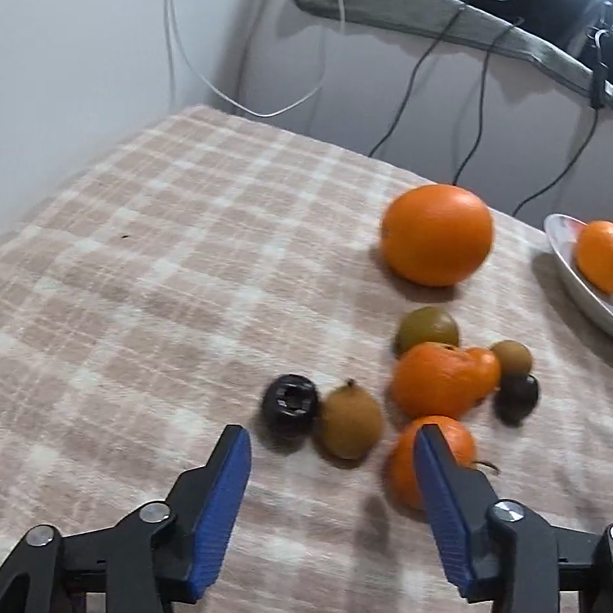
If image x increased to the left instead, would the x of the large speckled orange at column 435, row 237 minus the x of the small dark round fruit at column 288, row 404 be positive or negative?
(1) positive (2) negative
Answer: (2) negative
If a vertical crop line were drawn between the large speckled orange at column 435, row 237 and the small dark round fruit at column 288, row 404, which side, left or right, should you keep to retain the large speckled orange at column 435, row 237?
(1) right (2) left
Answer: (1) right
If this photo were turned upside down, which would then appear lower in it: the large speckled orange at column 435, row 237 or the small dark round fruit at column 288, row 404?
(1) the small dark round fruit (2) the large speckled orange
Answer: (2) the large speckled orange
